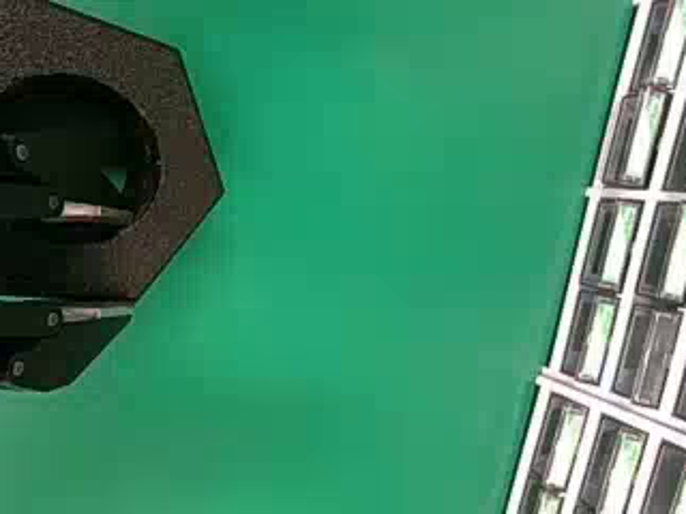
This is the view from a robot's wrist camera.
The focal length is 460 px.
camera-to-spot at pixel <569, 465> distance:
39.2 cm
depth to the spot at pixel <622, 168>:
38.7 cm
distance camera to the spot at pixel <684, 264>:
34.9 cm
the spot at pixel <564, 371> camera depth:
40.2 cm
depth to the spot at pixel <667, 461>:
33.8 cm
